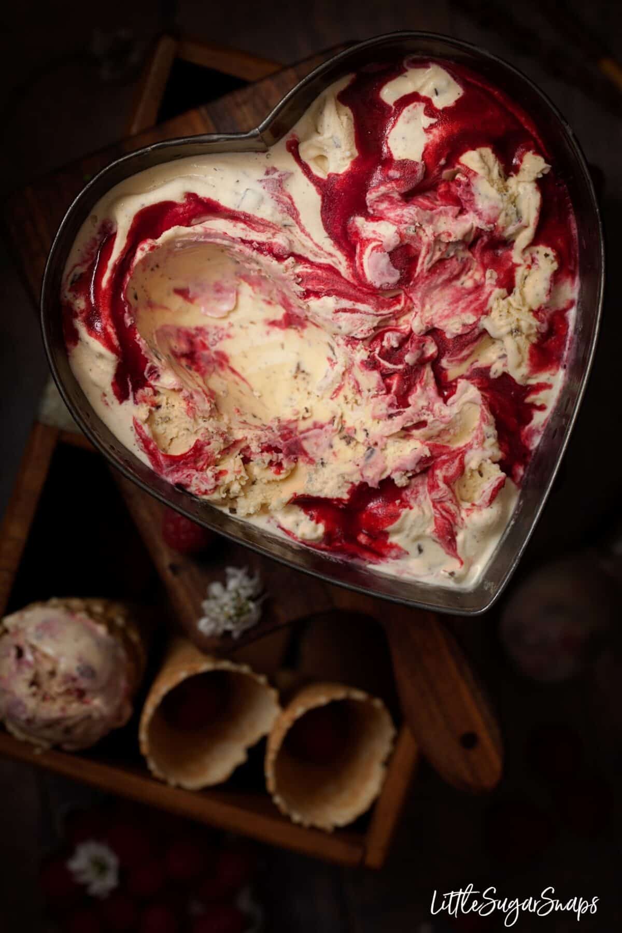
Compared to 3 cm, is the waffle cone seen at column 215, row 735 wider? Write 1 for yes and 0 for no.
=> 1
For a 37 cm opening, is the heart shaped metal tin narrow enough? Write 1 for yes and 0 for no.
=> 1
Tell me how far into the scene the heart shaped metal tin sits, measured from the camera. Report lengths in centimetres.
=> Around 43.0 cm.
